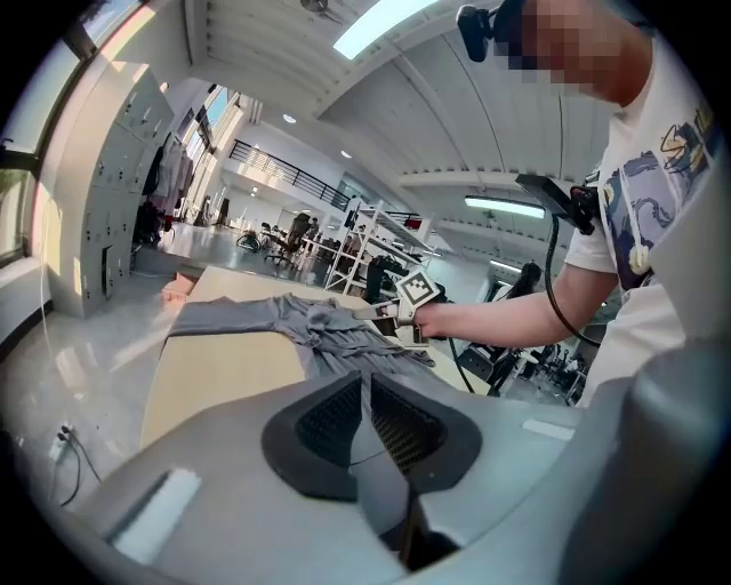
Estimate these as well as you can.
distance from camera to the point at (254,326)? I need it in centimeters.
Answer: Approximately 41.3 centimeters
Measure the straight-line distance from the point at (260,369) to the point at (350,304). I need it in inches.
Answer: Approximately 29.8 inches
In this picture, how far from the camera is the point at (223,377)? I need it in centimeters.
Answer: Approximately 24.0 centimeters
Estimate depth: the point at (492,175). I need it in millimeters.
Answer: Approximately 1737 millimeters
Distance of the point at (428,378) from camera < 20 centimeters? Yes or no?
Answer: No
